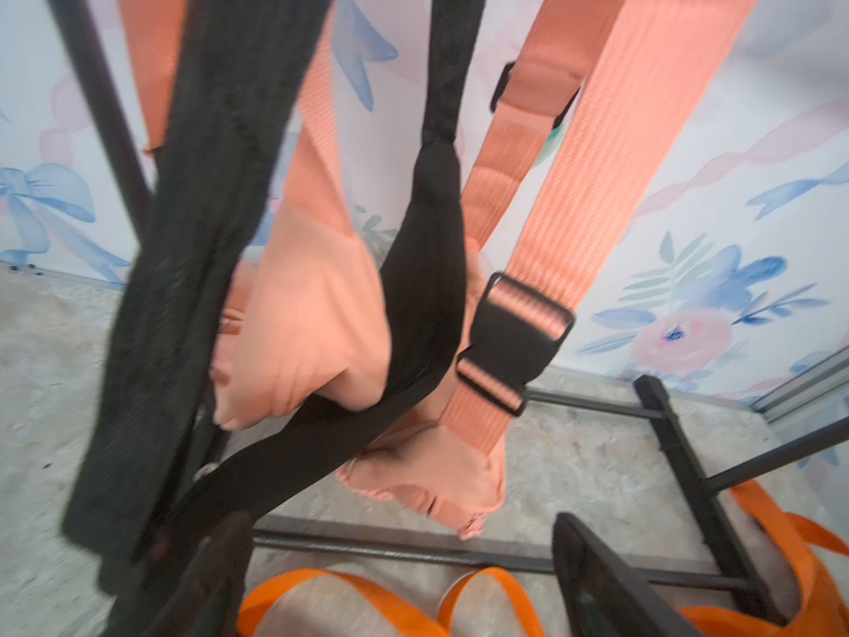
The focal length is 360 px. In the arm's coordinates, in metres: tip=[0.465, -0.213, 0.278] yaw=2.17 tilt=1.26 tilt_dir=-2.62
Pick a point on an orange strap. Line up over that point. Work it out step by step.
Orange strap: at (670, 38)
Where the gripper would land: below the picture
Error right in the picture ≈ 0.063 m
Error up in the picture ≈ 0.107 m
Picture right, in the arm's axes = (cos(yaw), sin(yaw)) = (cos(2.17), sin(2.17)) = (-0.564, 0.826)
Picture up, in the arm's axes = (-sin(yaw), cos(yaw)) = (-0.826, -0.564)
Move = error right × picture right + error up × picture up = 0.063 × (-0.564, 0.826) + 0.107 × (-0.826, -0.564) = (-0.124, -0.008) m
Goal = tip + move = (0.465, -0.213) + (-0.124, -0.008) = (0.341, -0.221) m
Distance to move = √((-0.124)² + (-0.008)²) = 0.124 m
Lined up to begin with (within 0.02 m)? 0.124 ≥ 0.02, so no
